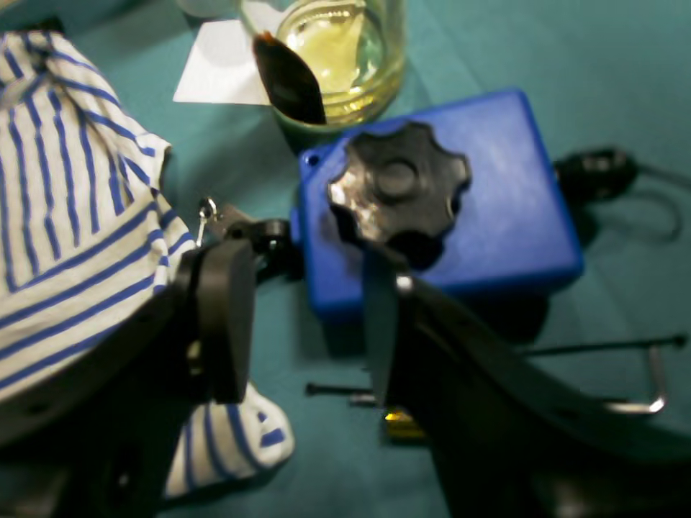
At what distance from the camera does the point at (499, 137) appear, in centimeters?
Approximately 17.6 cm.
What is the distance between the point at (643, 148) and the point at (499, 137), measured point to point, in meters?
Approximately 0.094 m.
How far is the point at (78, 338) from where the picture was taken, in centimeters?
Approximately 20.9 cm.
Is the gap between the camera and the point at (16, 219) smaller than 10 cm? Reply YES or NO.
NO.
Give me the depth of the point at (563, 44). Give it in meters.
Approximately 0.232 m.
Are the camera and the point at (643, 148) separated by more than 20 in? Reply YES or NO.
NO.
